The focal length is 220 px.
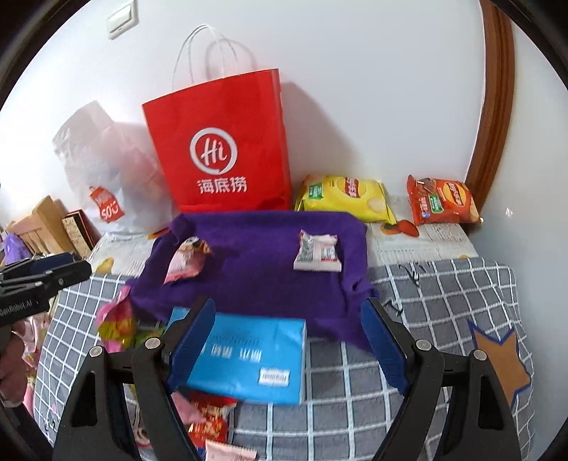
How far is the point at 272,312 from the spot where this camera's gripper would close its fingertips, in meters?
0.153

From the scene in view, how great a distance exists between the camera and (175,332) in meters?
0.075

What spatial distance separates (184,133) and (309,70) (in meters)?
0.242

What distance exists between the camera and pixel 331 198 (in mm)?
387

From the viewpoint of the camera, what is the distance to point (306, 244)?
13.36 inches

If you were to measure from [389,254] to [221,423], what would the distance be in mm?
337

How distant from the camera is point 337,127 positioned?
1.240ft

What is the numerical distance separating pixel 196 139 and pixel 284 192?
173 mm

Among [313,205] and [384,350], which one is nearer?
[384,350]

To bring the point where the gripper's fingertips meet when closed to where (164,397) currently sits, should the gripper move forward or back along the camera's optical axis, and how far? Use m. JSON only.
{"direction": "back", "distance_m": 0.086}

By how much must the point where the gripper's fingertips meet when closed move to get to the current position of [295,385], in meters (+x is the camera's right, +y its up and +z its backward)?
(0.005, -0.088, -0.030)

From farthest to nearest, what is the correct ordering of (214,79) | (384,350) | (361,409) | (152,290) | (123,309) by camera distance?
(214,79) > (152,290) > (123,309) > (361,409) > (384,350)

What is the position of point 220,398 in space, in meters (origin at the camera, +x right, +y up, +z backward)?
(-0.071, -0.166, -0.180)

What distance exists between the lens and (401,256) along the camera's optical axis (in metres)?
0.327

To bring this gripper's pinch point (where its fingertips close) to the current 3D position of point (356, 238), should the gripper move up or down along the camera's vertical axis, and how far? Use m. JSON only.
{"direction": "up", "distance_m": 0.041}

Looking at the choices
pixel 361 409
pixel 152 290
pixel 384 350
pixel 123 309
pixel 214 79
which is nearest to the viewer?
pixel 384 350

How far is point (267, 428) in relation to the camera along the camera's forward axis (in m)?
0.166

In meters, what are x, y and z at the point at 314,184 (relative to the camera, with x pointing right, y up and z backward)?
(0.050, 0.109, -0.408)

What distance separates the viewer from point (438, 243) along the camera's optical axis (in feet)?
1.124

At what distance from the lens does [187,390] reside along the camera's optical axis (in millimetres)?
181

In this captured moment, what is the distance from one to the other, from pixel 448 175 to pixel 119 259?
2.572 feet

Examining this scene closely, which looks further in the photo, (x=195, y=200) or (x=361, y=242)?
(x=195, y=200)

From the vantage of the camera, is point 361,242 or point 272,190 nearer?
point 361,242

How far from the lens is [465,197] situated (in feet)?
1.194

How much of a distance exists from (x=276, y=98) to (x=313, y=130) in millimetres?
147

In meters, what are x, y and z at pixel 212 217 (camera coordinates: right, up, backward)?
(-0.142, 0.046, -0.393)

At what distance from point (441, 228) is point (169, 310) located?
502mm
